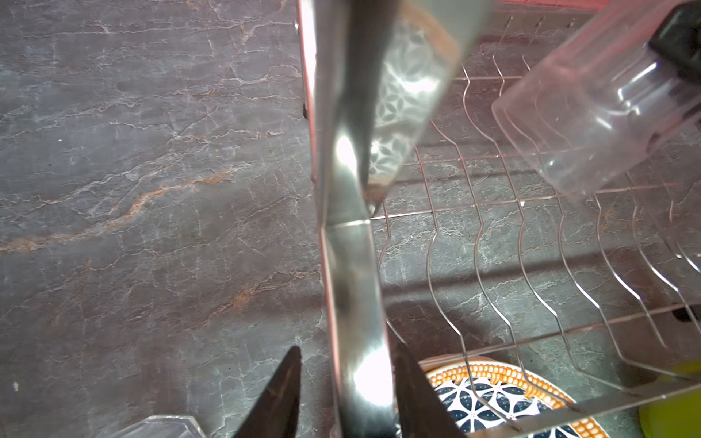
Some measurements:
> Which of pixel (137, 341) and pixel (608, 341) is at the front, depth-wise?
pixel (137, 341)
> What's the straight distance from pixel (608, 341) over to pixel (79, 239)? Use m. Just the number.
0.444
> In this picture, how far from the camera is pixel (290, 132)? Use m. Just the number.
0.241
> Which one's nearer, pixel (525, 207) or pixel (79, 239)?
pixel (79, 239)
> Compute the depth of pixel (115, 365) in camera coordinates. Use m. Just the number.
0.169
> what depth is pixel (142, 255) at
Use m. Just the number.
0.192
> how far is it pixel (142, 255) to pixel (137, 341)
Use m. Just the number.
0.058
